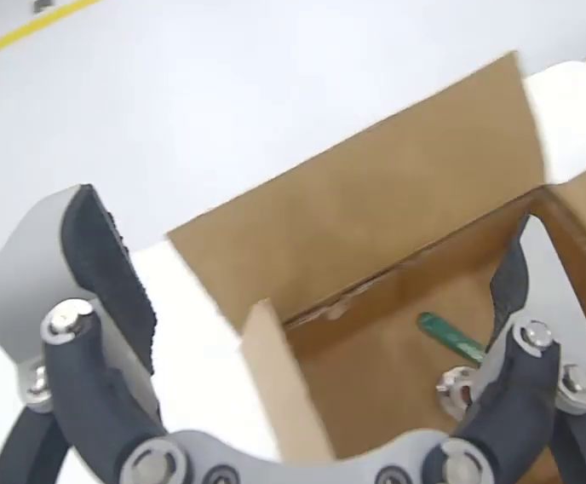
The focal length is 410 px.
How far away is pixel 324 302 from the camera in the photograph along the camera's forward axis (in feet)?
1.195

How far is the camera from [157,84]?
5.096ft

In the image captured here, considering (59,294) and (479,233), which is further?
(479,233)

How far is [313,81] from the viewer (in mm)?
1409

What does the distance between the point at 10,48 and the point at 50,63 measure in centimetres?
29.6

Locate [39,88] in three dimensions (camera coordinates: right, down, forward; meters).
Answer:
(-1.080, -0.649, 1.683)

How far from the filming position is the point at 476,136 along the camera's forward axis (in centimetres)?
30.8

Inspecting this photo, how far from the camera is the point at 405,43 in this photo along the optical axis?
1.373 m

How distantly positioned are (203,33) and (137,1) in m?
0.444

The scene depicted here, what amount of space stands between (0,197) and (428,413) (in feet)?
5.521

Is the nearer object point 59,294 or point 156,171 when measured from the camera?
point 59,294

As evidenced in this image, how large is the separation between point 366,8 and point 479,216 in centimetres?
142.1

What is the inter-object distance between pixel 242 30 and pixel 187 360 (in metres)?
1.432

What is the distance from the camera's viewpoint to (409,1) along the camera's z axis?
4.701ft

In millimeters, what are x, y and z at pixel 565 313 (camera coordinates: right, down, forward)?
(63, 17, 92)

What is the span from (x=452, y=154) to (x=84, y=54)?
6.166 feet

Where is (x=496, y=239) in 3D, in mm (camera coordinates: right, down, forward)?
(207, -3, 404)

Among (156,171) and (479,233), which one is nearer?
(479,233)

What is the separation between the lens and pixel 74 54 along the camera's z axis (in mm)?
1713

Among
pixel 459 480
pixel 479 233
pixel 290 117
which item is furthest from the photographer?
pixel 290 117

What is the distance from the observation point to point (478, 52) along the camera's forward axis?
1299mm

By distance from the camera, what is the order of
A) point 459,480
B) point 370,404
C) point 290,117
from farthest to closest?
point 290,117 → point 370,404 → point 459,480

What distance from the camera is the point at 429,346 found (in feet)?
1.546
